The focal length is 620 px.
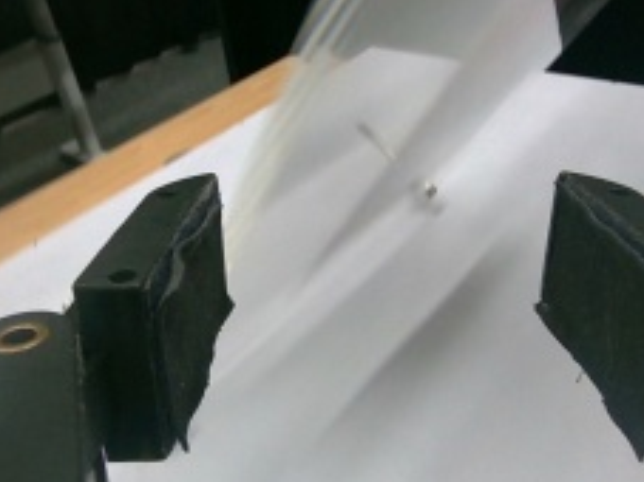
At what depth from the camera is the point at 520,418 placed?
0.265m

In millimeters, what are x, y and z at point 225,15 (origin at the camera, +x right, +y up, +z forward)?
(-236, 556, 1532)

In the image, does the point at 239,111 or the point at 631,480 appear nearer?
the point at 631,480

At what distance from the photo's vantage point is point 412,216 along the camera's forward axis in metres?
0.399

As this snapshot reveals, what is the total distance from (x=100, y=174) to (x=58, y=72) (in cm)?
146.9

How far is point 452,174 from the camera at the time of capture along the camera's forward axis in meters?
0.436

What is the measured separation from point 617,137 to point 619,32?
196 millimetres

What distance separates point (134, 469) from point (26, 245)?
0.813 ft

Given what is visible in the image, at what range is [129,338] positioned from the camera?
0.077 m

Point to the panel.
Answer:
[426,63]

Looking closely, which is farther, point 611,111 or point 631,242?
point 611,111

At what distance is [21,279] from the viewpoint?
15.27 inches

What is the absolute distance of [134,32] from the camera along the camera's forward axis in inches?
93.98

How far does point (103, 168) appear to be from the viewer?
1.767 ft

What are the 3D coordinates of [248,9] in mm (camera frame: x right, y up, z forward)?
(-173, 547, 1468)

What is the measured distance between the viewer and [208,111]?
2.007 ft

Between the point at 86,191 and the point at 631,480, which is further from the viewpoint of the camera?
the point at 86,191

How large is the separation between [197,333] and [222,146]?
42.8 cm
